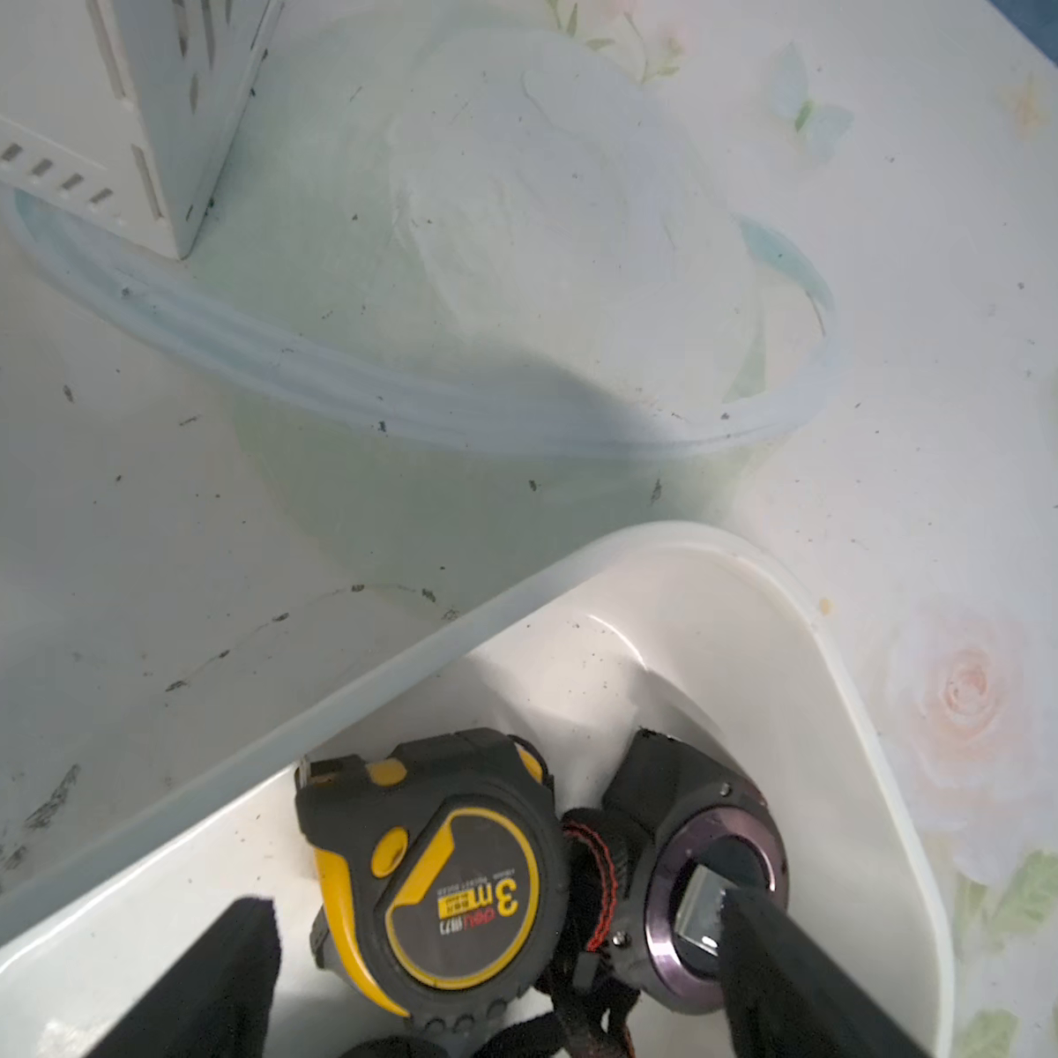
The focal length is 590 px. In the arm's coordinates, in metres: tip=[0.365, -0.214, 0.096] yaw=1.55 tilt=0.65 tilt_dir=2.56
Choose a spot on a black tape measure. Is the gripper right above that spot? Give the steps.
Black tape measure: pixel (430, 828)
Spot straight below the gripper: (420, 808)
Gap right in the picture ≈ 0.002 m
Gap up in the picture ≈ -0.004 m
Picture right, in the arm's axes = (cos(yaw), sin(yaw)) = (cos(1.55), sin(1.55)) = (0.021, 1.000)
Picture up, in the arm's axes = (-sin(yaw), cos(yaw)) = (-1.000, 0.021)
Move = gap right × picture right + gap up × picture up = 0.002 × (0.021, 1.000) + (-0.004) × (-1.000, 0.021) = (0.004, 0.002) m
Goal = tip + move = (0.365, -0.214) + (0.004, 0.002) = (0.369, -0.212) m
Distance to move = √(0.004² + 0.002²) = 0.004 m
Lined up (within 0.02 m)? 0.004 < 0.02, so yes
